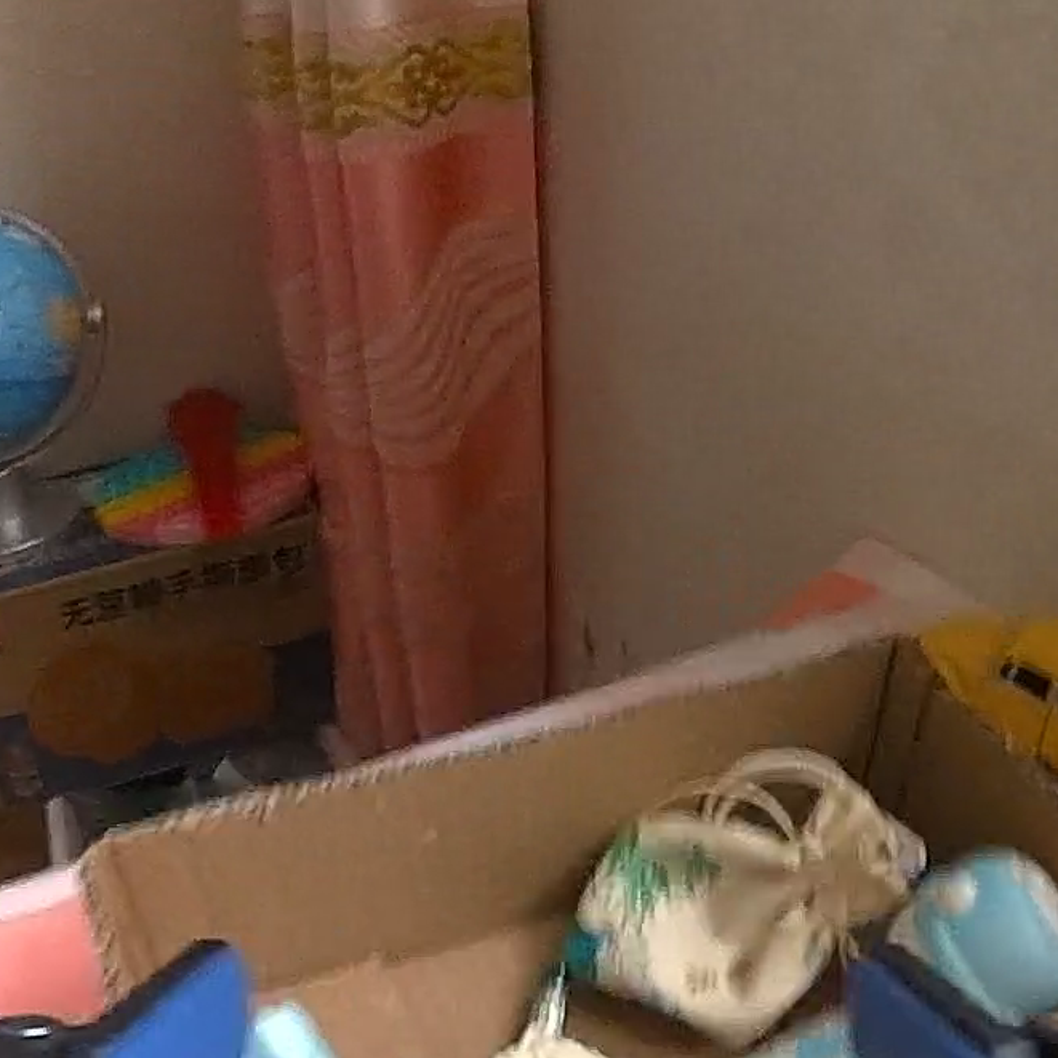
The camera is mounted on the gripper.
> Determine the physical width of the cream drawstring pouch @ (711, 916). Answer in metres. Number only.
0.080
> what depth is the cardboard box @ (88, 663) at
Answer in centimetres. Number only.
91.9
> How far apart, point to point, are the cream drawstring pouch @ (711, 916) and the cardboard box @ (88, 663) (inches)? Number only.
29.4
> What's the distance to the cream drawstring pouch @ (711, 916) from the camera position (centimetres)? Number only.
30.4
